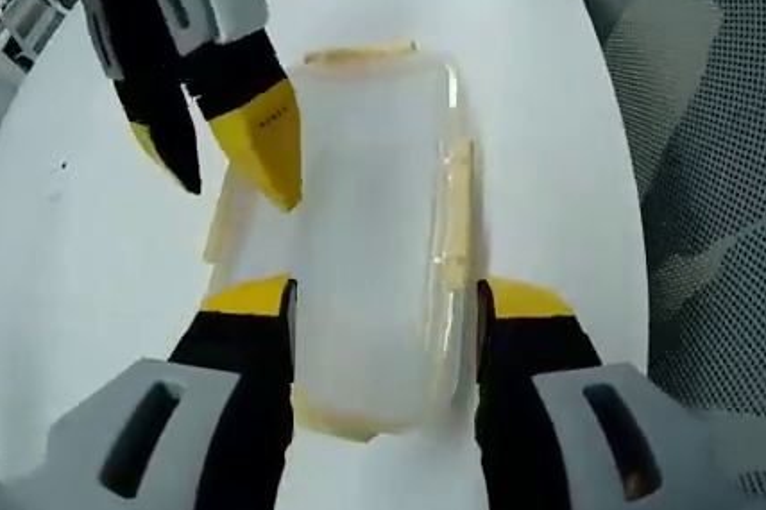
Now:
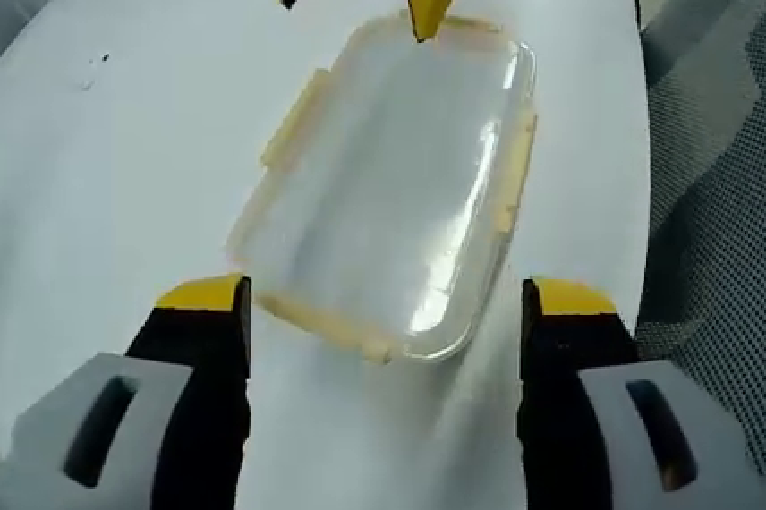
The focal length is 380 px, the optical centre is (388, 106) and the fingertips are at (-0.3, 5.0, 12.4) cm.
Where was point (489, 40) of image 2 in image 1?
[410, 62]
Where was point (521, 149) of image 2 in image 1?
[464, 183]
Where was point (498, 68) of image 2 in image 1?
[430, 89]
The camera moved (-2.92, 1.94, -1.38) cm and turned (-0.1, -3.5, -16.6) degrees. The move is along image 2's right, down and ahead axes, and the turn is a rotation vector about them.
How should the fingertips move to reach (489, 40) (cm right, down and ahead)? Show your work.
In image 1: (410, 62)
Lens distortion: too large to triangulate
Estimated depth ≈ 21.3 cm
Right of the camera ≈ 5.9 cm
Down from the camera ≈ -3.9 cm
Offset = (right, down, depth) - fingertips = (5.9, -3.9, 21.3) - (-0.3, 5.0, 12.4) = (6.2, -8.9, 8.9) cm
Between the fingers? no
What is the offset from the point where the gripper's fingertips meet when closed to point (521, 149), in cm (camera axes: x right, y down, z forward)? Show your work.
In image 1: (464, 183)
Lens distortion: too large to triangulate
Estimated depth ≈ 16.6 cm
Right of the camera ≈ 6.1 cm
Down from the camera ≈ 2.0 cm
Offset = (right, down, depth) - fingertips = (6.1, 2.0, 16.6) - (-0.3, 5.0, 12.4) = (6.4, -3.0, 4.2) cm
Between the fingers? no
